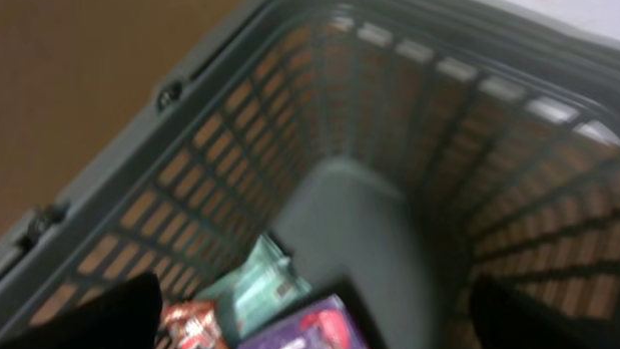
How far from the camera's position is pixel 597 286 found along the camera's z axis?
196 millimetres

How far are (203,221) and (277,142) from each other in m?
0.106

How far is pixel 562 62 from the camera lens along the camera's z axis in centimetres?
20.7

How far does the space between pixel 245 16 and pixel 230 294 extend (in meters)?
0.273

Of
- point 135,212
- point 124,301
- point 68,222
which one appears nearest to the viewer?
point 124,301

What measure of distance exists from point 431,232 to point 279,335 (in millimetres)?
221

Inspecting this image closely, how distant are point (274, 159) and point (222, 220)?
0.082 metres

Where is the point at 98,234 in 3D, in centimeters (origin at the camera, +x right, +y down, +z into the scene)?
(-13.3, 3.7, 20.4)

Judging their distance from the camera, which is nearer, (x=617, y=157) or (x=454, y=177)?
(x=617, y=157)

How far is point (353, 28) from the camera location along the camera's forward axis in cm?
26.9

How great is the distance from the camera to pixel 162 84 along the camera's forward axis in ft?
0.684

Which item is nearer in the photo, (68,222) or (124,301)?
(124,301)

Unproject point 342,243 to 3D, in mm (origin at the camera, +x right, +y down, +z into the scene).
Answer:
(41, 87, 412)

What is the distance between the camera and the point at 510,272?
293mm

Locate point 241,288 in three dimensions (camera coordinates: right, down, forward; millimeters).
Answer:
(-74, 125, 356)

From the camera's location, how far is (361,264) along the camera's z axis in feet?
1.304

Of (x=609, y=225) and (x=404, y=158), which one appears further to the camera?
(x=404, y=158)

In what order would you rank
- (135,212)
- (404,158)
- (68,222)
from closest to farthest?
(68,222)
(135,212)
(404,158)

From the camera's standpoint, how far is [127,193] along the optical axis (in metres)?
0.208

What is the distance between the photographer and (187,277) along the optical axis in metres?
0.311

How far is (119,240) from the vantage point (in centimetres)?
22.1

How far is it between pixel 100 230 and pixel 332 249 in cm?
26.6

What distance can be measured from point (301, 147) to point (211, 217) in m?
0.142
